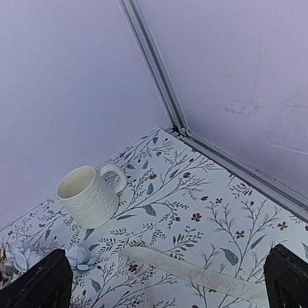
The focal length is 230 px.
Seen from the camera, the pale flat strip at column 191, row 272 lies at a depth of 28.3 centimeters.
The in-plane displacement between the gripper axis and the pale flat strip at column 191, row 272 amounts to 3.5 centimeters to the right and 19.1 centimeters down.
